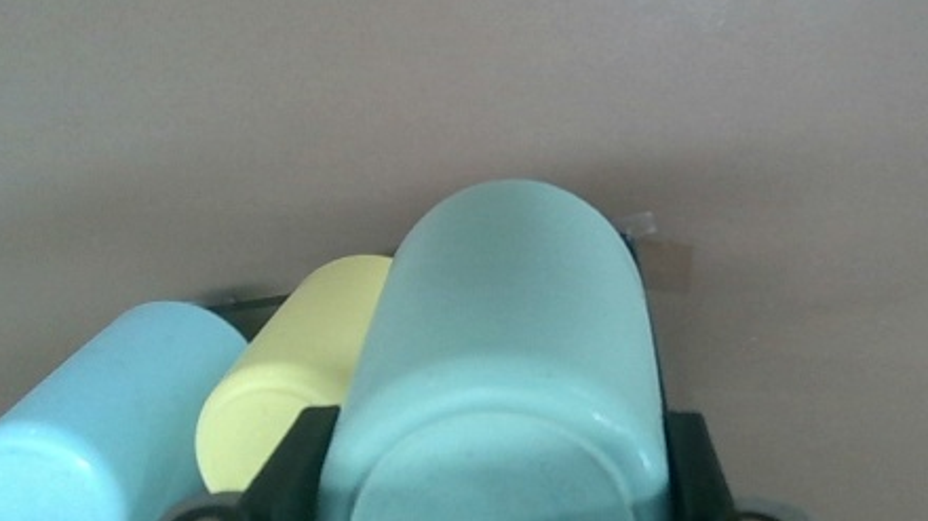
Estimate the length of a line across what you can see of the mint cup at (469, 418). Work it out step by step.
Actual size ≈ 5.1 cm
Endpoints: (340, 418), (663, 418)
Size in the image = 663 - 340 = 323 px
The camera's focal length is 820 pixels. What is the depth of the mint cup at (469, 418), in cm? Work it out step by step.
Distance from the camera = focal length · actual size / size in the image = 820 · 5.1 / 323 = 12.9 cm
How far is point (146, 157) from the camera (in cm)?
40.5
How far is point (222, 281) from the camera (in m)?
0.409
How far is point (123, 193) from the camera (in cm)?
40.8
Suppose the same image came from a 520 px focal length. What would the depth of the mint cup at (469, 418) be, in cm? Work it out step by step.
Distance from the camera = focal length · actual size / size in the image = 520 · 5.1 / 323 = 8.2 cm
